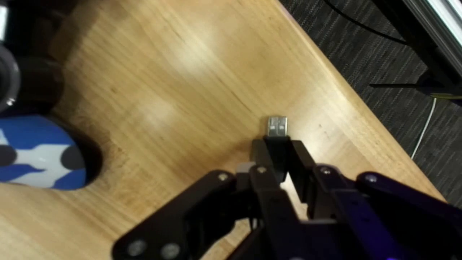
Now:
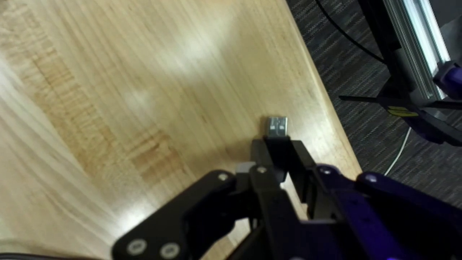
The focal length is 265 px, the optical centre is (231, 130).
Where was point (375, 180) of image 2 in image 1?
on the gripper
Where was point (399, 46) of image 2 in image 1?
[435, 45]
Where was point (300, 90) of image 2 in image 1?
[378, 155]
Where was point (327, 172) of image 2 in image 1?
on the gripper
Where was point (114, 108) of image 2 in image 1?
hidden
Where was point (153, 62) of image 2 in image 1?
hidden
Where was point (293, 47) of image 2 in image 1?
[364, 122]
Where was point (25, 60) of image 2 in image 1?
[147, 207]
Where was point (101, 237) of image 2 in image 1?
out of view
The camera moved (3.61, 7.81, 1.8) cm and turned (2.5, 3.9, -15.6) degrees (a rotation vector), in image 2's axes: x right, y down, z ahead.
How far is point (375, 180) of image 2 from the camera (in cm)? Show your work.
Same point in image 1: it moves with the camera, so can't triangulate
Depth ≈ 11.7 cm
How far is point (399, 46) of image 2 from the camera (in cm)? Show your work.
Same point in image 1: (435, 45)
Lens distortion: small
With the camera's turn undone = (435, 45) rotated by (-2.5, -3.9, 15.6) degrees = (419, 113)
Parallax in y = 113 - 46 = 67 px
Pixels from centre = 113 - 130 = -17 px
Depth = (focal length × move down - pixels from centre × move ahead) / parallax = (265 × 7.81 - (-17) × 1.8) / 67 = (2069.65 - (-30.6)) / 67 = 2100.25 / 67 = 31.3 cm
